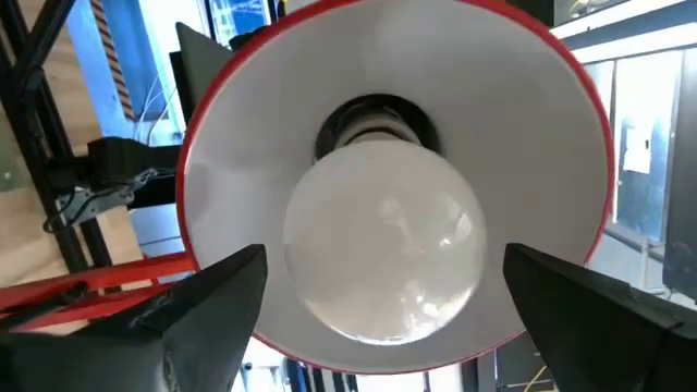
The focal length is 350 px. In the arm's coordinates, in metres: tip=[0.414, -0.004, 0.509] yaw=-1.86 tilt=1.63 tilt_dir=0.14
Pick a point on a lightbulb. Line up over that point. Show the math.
Lightbulb: at (386, 228)
Spot straight below the gripper: (303, 267)
Error right in the image ≈ -0.010 m (measured in the arm's xy plane; from this camera angle, the point appears right of the landing spot)
Error up in the image ≈ -0.009 m (measured in the arm's xy plane; from this camera angle, the point appears above the landing spot)
Image right, in the arm's axes = (cos(yaw), sin(yaw)) = (cos(-1.86), sin(-1.86)) = (-0.285, -0.958)
Image up, in the arm's axes = (-sin(yaw), cos(yaw)) = (0.958, -0.285)
Move = error right × image right + error up × image up = -0.010 × (-0.285, -0.958) + (-0.009) × (0.958, -0.285) = (-0.006, 0.012) m
Goal = tip + move = (0.414, -0.004) + (-0.006, 0.012) = (0.408, 0.008) m
Distance to move = √((-0.006)² + 0.012²) = 0.013 m
Lined up already (within 0.02 m)? 0.013 < 0.02, so yes
